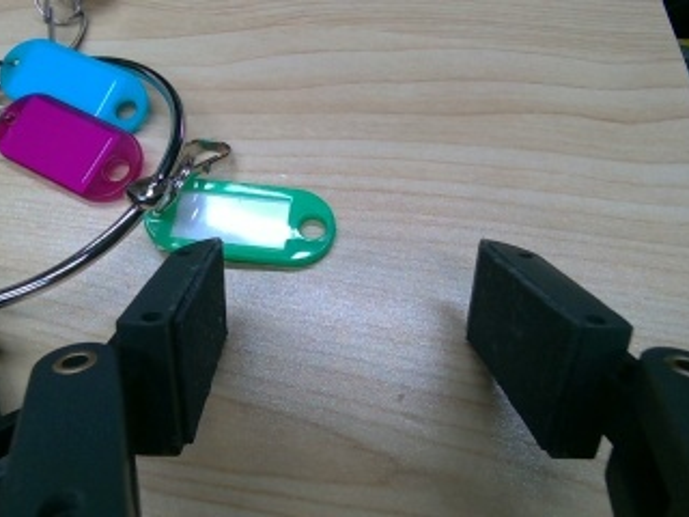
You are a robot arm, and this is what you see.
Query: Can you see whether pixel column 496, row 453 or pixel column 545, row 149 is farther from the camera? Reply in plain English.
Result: Checking pixel column 496, row 453 against pixel column 545, row 149, the farther from the camera turns out to be pixel column 545, row 149.
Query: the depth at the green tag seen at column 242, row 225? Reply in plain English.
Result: The camera is separated from the green tag seen at column 242, row 225 by 11.5 centimeters.
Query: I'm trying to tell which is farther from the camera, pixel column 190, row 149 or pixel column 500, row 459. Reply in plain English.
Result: Of pixel column 190, row 149 and pixel column 500, row 459, the more distant from the viewpoint is pixel column 190, row 149.
